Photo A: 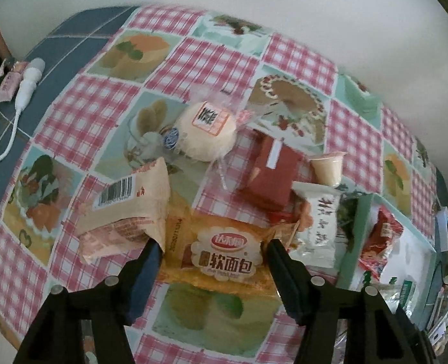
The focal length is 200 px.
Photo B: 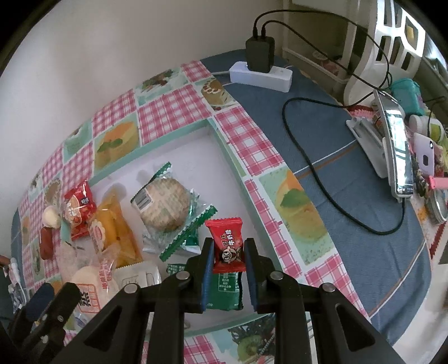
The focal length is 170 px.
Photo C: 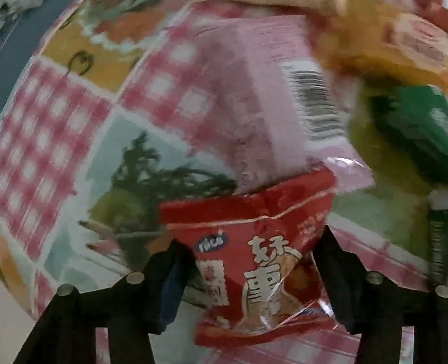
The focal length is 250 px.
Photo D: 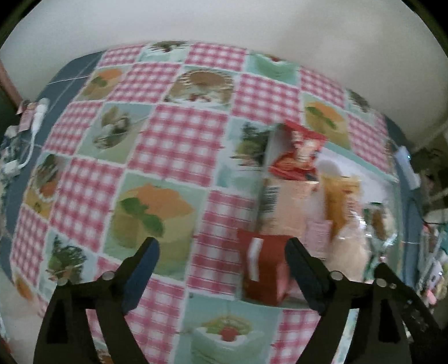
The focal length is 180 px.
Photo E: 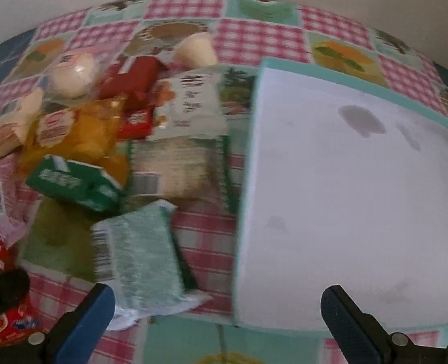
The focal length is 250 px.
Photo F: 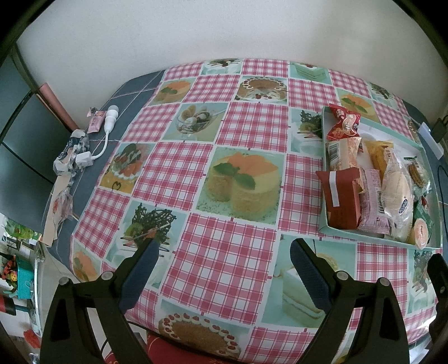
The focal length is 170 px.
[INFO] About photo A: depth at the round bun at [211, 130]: 161 mm
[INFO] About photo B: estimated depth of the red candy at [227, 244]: 115 mm
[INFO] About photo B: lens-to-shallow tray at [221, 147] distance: 201 mm
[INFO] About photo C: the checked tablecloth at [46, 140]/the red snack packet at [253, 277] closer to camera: the red snack packet
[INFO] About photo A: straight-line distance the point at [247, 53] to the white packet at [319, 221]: 250 mm
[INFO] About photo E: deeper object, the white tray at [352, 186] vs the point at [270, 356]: the white tray at [352, 186]
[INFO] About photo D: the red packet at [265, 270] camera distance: 140 mm
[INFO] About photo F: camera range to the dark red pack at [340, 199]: 165 mm
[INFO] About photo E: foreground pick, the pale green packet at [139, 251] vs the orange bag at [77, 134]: the pale green packet
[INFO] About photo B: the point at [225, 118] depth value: 243 mm
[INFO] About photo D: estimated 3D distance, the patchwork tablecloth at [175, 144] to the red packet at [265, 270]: 196 mm
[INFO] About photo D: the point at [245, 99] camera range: 283 mm
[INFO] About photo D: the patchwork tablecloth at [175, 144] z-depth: 240 mm
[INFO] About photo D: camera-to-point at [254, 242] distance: 154 mm
